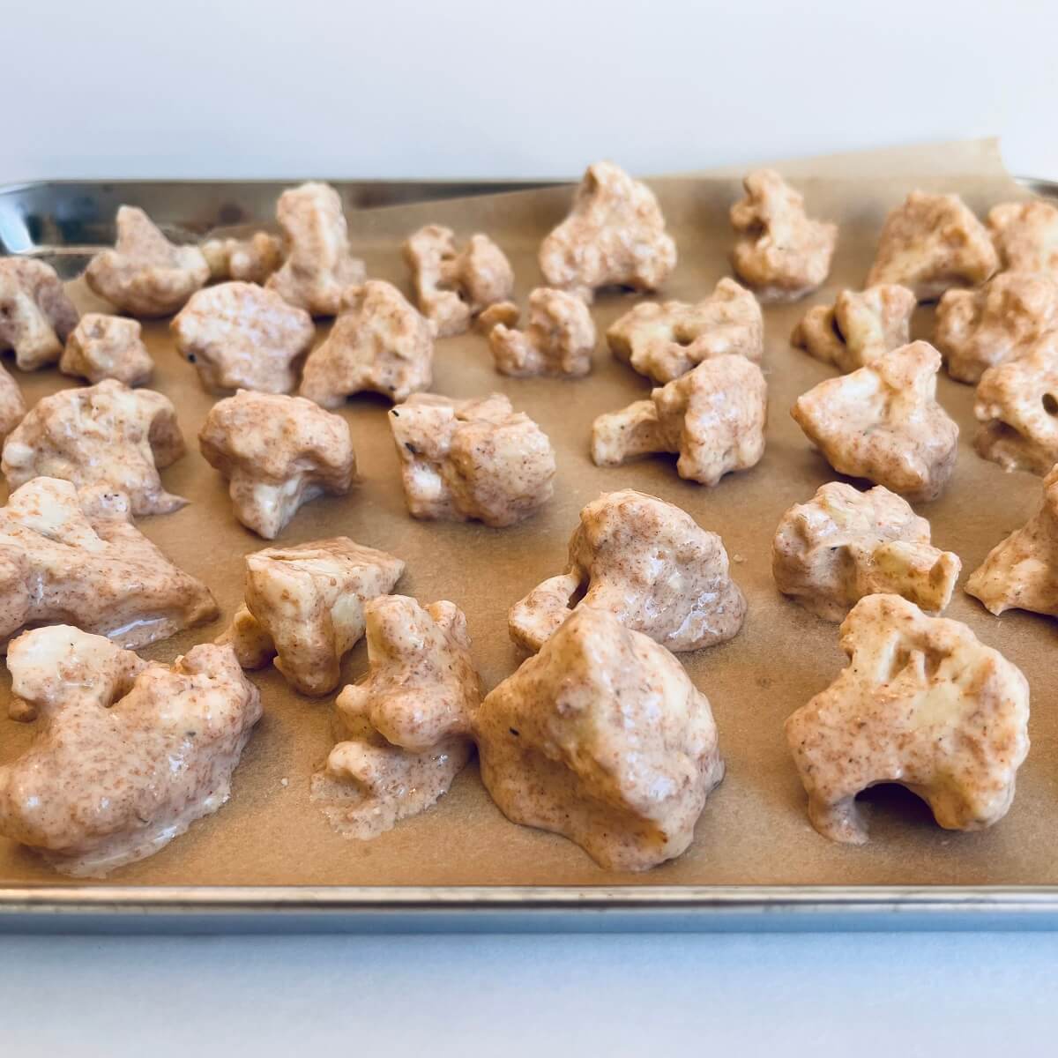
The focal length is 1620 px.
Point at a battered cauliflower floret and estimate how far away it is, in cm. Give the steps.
Location: (601, 744)
Opposite edges: (531, 657), (686, 847)
Size in the image = sqrt((686 - 531)^2 + (847 - 657)^2) = 245 px
True size: about 5.0 cm
Depth = focal length * true size / size in the image = 1620 * 5.0 / 245 = 33.1 cm
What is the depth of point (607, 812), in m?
0.332
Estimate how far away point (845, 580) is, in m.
0.389
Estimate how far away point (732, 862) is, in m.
0.334
